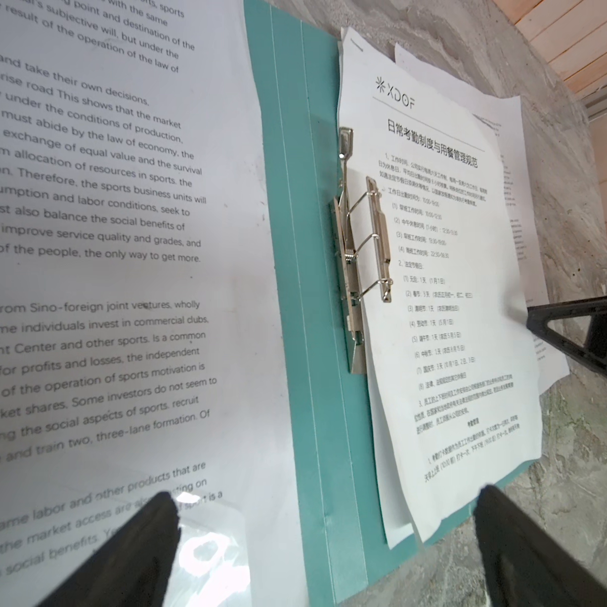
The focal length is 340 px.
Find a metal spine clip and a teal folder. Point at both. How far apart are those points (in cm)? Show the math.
Metal spine clip: pixel (350, 285), depth ≈ 20.0 cm
Teal folder: pixel (350, 557), depth ≈ 18.1 cm
Gap across the image ≈ 13.7 cm
Depth gap = 20.0 − 18.1 = 1.9 cm
Total distance = √(gap across the image² + depth gap²) = √(13.7² + 1.9²) = 13.8 cm
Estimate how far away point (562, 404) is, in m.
0.38
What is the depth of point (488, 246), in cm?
31.6
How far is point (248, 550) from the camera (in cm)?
14.9
